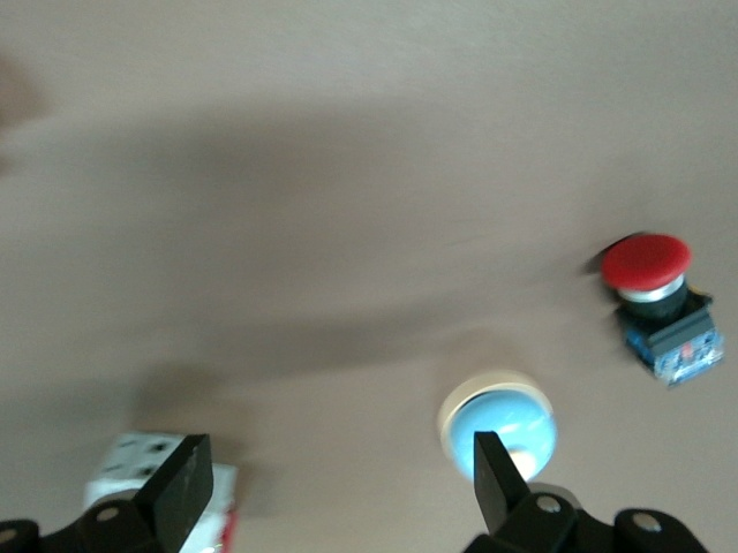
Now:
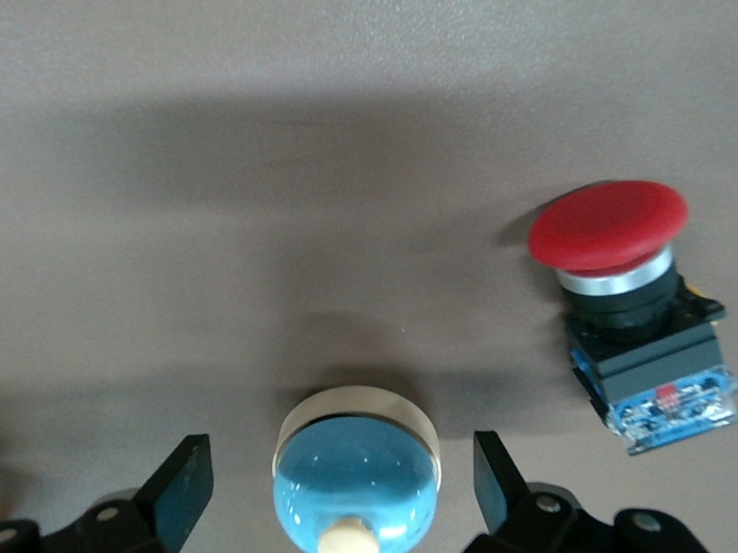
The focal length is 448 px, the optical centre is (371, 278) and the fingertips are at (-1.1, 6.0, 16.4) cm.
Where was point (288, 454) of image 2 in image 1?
[459, 419]
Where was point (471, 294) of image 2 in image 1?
[562, 305]
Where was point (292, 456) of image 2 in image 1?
[463, 420]
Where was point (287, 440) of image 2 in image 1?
[454, 412]
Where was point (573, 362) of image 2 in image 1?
[625, 338]
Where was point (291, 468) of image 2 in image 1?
[463, 426]
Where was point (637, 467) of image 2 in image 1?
[673, 396]
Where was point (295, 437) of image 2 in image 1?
[463, 408]
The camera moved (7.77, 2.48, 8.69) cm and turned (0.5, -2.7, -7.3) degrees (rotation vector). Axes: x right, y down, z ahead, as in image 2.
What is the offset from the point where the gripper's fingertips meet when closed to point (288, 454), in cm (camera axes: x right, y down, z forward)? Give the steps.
Match in image 1: (459, 419)
Lens distortion: small
Corrected for the turn = (459, 419) rotated by (-0.5, 2.7, 7.3) degrees = (462, 436)
Disparity in x = 462 - 288 = 174 px
Pixels from centre = 462 - 371 = 91 px
Depth = (focal length · move right - pixels from centre · move ahead) / disparity = (448 · 7.77 - 91 · 8.69) / 174 = (3480.96 - 790.79) / 174 = 2690.17 / 174 = 15.5 cm
Right of the camera = (x - centre x) · depth / focal length = (288 - 371) · 15.5 / 448 = -2.9 cm
Down from the camera = (y - centre y) · depth / focal length = (454 - 278) · 15.5 / 448 = 6.1 cm
From the fingertips = (right, down, depth) - fingertips = (-2.9, 6.1, 15.5) - (-1.1, 6.0, 16.4) = (-1.8, 0.1, -0.9) cm
Is that point where the fingertips would close? yes
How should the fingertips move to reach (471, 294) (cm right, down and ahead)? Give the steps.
Match in image 1: (562, 305)
Lens distortion: small
Corrected for the turn = (562, 305) rotated by (-0.5, 2.7, 7.3) degrees = (582, 335)
Disparity in x = 582 - 471 = 111 px
Pixels from centre = 582 - 371 = 211 px
Depth = (focal length · move right - pixels from centre · move ahead) / disparity = (448 · 7.77 - 211 · 8.69) / 111 = (3480.96 - 1833.59) / 111 = 1647.37 / 111 = 14.8 cm
Right of the camera = (x - centre x) · depth / focal length = (471 - 371) · 14.8 / 448 = 3.3 cm
Down from the camera = (y - centre y) · depth / focal length = (294 - 278) · 14.8 / 448 = 0.5 cm
From the fingertips = (right, down, depth) - fingertips = (3.3, 0.5, 14.8) - (-1.1, 6.0, 16.4) = (4.4, -5.5, -1.6) cm
Is that point where the fingertips would close? no
